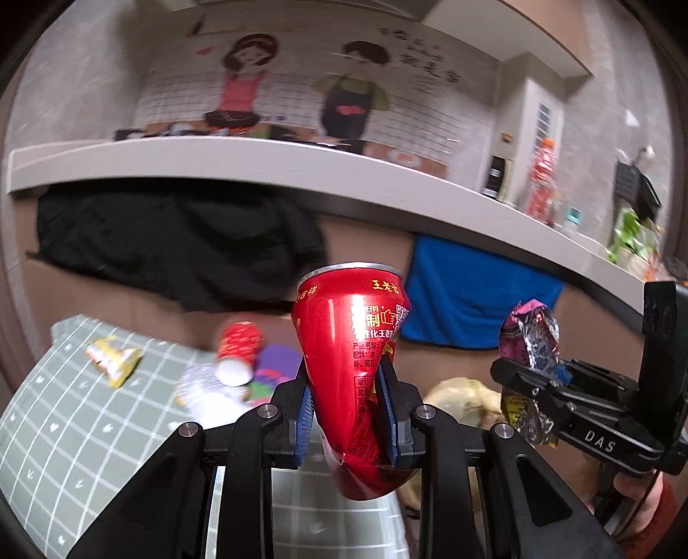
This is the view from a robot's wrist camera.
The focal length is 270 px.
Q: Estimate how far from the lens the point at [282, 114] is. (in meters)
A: Approx. 0.712 meters.
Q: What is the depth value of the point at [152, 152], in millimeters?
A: Approx. 237 millimeters.
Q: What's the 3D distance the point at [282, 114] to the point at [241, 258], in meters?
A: Approx. 0.662 meters.
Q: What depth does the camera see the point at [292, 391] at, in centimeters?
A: Approx. 8.8 centimeters.
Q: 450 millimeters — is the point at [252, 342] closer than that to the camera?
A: Yes.
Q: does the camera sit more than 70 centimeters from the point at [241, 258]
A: No.
